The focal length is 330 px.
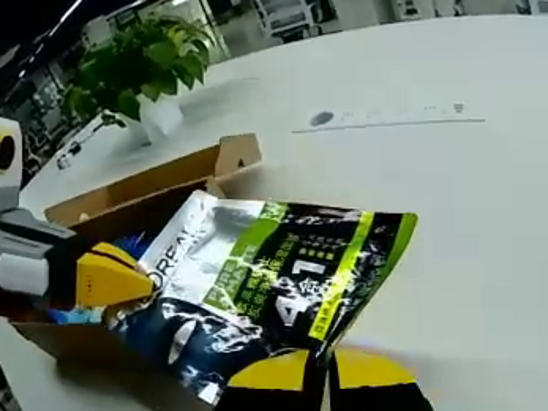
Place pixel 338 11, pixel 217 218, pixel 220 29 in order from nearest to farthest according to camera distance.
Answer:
1. pixel 217 218
2. pixel 338 11
3. pixel 220 29

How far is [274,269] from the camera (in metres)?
0.16

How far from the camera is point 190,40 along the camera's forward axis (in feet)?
2.40

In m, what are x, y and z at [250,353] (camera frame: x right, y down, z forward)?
(-0.012, 0.065, 0.138)

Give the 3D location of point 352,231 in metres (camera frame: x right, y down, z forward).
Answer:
(0.038, 0.013, 0.157)

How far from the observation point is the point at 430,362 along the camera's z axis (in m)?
0.19

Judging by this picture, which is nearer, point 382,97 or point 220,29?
point 382,97

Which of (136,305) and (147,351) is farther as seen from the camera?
(136,305)

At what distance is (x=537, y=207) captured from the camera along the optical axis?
0.776 ft

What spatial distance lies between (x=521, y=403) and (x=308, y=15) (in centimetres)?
340.4

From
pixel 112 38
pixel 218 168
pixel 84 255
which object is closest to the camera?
pixel 84 255

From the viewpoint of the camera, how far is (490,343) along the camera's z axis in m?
0.18

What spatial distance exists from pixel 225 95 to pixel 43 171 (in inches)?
46.95

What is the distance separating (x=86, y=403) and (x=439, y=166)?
479mm

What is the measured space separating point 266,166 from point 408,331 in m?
0.31

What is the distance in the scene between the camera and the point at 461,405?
0.16m

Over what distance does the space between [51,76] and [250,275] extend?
6.68 m

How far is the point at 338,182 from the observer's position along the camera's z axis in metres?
0.38

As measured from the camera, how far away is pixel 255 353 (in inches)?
5.40

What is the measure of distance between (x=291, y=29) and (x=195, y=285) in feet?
11.05

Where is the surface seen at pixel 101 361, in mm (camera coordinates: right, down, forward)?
(-204, 175, 317)

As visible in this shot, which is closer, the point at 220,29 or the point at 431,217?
the point at 431,217

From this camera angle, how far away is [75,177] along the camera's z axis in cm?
93.8
